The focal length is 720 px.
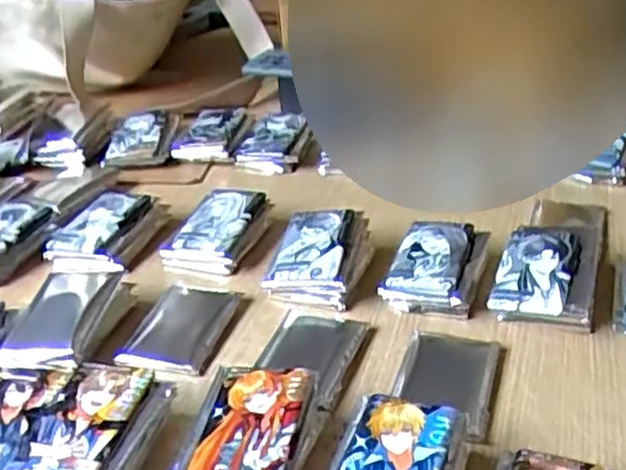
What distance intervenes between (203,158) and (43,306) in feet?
0.70

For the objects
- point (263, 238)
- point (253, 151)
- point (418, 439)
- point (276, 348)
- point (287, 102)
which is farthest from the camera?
point (287, 102)

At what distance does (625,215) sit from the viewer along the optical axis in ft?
2.10

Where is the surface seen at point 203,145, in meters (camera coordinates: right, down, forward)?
(-0.100, -0.082, 0.677)

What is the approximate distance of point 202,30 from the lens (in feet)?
2.71

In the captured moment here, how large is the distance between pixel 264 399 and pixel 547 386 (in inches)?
7.49

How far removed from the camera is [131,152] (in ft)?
2.20

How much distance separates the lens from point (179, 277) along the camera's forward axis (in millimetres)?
572

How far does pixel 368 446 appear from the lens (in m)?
0.39

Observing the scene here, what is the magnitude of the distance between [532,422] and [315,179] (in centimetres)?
32.5

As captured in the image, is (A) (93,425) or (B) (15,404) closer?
(A) (93,425)

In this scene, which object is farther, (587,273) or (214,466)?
(587,273)

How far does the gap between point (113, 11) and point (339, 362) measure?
14.58 inches

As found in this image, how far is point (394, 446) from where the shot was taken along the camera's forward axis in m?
0.39

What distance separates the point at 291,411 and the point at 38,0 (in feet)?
1.48

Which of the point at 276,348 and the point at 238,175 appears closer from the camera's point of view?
the point at 276,348

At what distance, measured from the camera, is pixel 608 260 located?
1.888 ft

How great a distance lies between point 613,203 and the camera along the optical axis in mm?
659

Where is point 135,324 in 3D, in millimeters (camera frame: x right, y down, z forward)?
(-131, 66, 547)

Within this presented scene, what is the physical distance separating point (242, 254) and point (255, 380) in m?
0.17

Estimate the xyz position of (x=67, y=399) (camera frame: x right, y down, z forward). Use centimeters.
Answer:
(-14.2, 9.5, 43.1)

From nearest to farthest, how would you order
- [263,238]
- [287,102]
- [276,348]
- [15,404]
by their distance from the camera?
[15,404]
[276,348]
[263,238]
[287,102]

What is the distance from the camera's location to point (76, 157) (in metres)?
0.67
